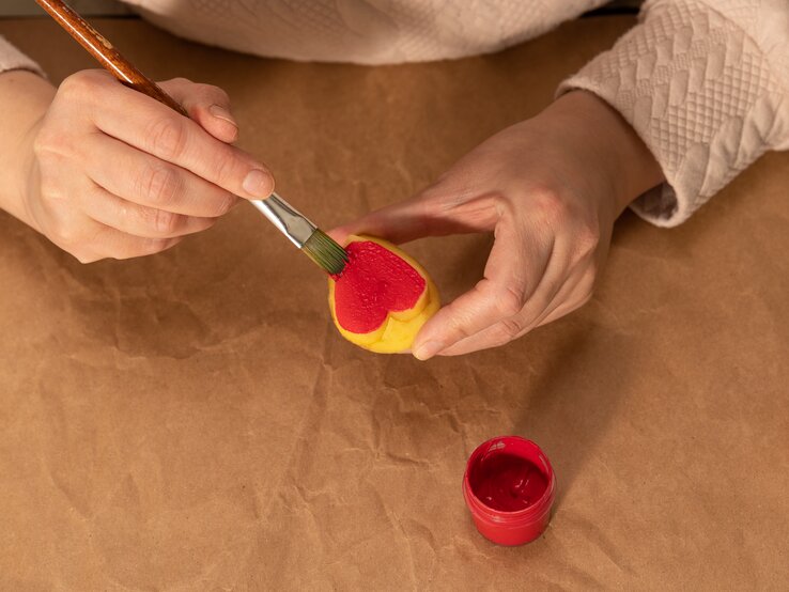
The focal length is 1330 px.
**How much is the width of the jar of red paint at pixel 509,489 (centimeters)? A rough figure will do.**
Maybe 4 cm.

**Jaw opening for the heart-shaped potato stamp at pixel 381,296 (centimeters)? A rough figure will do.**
roughly 4 cm

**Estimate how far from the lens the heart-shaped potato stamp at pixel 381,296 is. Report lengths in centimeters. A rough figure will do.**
I'd say 55 cm.

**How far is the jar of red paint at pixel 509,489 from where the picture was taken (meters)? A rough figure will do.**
Around 0.56 m.

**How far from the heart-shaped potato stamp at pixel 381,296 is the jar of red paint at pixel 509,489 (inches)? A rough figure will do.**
About 4 in, straight-line.

